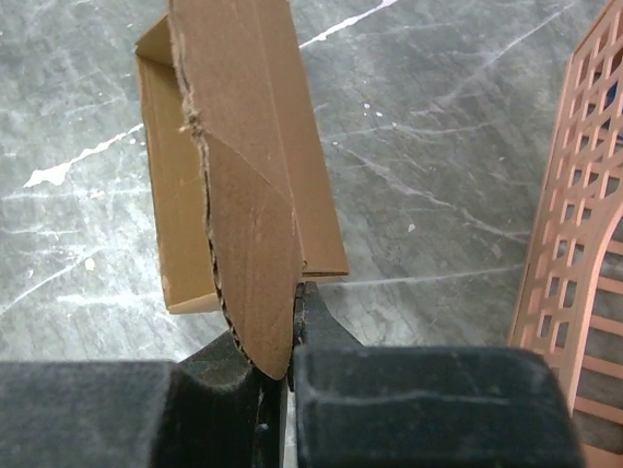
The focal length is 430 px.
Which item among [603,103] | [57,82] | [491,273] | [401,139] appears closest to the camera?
[603,103]

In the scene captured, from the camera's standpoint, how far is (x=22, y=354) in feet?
0.971

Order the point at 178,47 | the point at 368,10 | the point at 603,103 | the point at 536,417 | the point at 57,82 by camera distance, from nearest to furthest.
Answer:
the point at 536,417 → the point at 178,47 → the point at 603,103 → the point at 368,10 → the point at 57,82

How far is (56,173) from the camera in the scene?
1.074ft

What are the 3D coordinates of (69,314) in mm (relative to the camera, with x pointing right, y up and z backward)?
(-169, -56, -298)

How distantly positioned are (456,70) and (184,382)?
31.2 centimetres

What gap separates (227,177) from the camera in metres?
0.082

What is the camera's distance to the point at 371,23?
0.319 meters

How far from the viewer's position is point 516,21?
0.303m

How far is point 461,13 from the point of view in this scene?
310 millimetres

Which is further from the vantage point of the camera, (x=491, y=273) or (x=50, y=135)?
(x=50, y=135)

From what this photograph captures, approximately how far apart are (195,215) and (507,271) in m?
0.197

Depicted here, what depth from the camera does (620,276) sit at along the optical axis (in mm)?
252

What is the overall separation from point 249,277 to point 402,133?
9.23 inches

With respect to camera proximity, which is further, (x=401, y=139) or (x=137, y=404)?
(x=401, y=139)

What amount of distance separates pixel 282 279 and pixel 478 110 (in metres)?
0.244

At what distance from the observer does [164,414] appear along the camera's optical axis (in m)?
0.034

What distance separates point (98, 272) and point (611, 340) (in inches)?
13.01

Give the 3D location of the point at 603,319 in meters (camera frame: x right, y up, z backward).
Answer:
(0.169, -0.050, -0.245)

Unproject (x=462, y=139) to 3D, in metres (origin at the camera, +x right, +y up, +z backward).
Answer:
(0.102, 0.063, -0.288)

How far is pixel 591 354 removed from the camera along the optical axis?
0.800 ft

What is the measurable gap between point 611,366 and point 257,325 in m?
0.244

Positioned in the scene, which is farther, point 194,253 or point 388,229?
point 388,229
